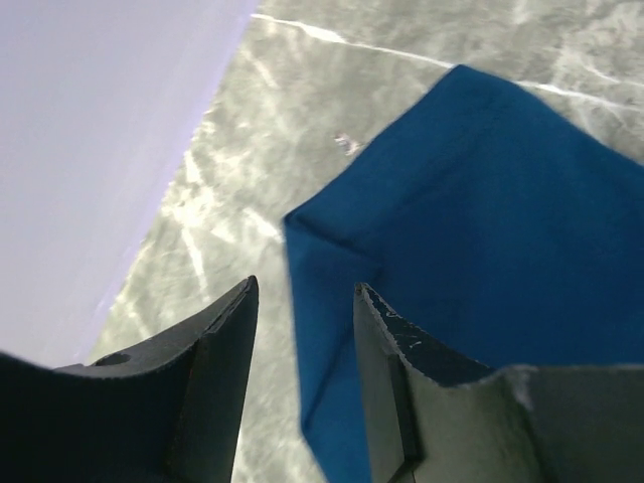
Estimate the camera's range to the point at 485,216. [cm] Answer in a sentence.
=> The point at 485,216 sits 15.7 cm from the camera.
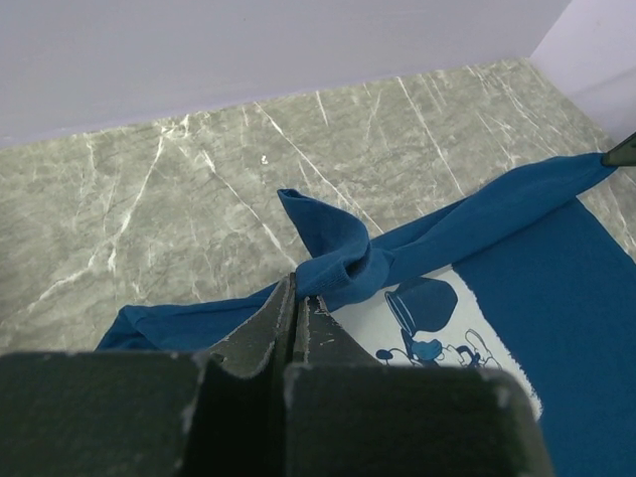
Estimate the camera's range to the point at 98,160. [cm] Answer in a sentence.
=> The point at 98,160 sits 38.4 cm from the camera.
